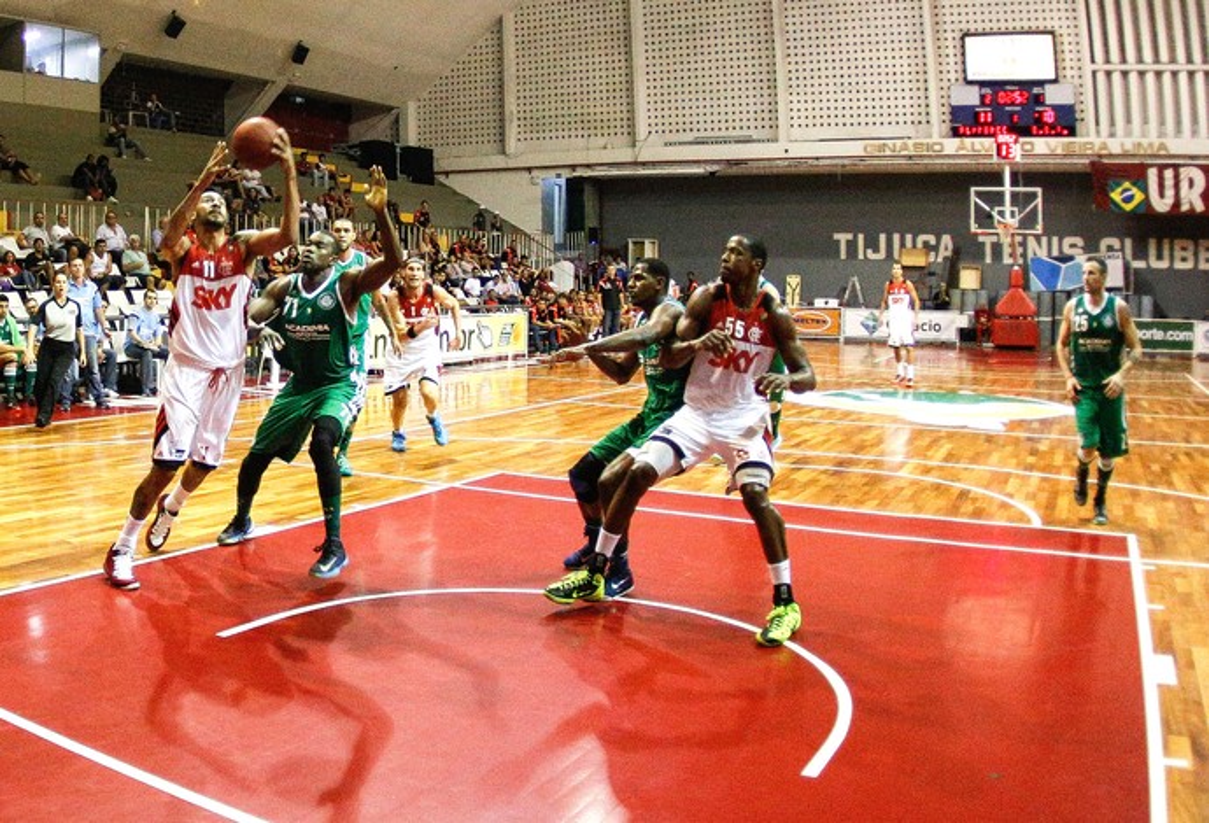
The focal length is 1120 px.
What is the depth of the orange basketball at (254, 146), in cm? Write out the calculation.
Opposite edges: (255, 116), (255, 170)
Real size ~ 25.3 cm
Size in the image = 170 - 116 = 54 px
Depth = focal length * real size / size in the image = 1120 * 25.3 / 54 = 524.7 cm
